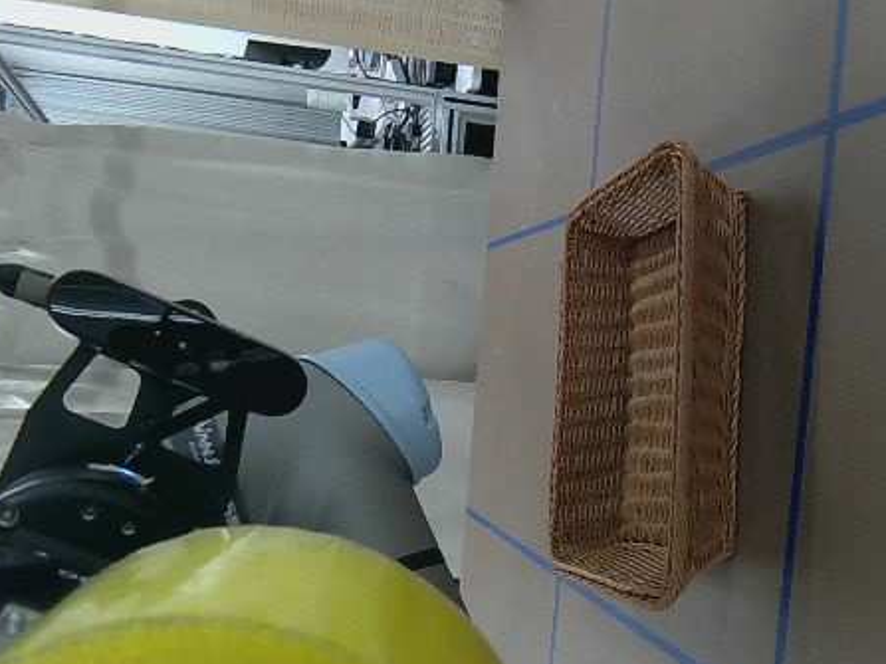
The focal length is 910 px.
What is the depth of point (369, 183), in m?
1.941
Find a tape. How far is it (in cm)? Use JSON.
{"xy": [288, 637], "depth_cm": 13.4}
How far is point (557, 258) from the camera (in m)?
1.091
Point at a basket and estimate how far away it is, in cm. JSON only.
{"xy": [645, 470], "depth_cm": 81.5}
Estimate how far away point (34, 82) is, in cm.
201.4
